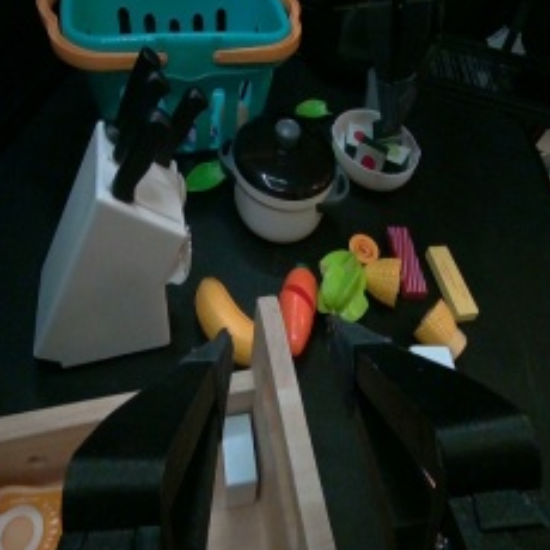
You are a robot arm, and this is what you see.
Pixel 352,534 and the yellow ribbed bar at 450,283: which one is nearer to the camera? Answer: Pixel 352,534 is nearer the lens.
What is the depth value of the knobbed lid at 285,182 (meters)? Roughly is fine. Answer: Around 0.37m.
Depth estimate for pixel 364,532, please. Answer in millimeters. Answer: 283mm.
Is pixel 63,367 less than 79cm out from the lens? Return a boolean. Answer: true
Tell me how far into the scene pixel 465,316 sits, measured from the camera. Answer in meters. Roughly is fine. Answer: 0.39m.
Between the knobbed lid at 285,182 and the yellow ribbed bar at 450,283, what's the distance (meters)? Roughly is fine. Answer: Approximately 0.20m.
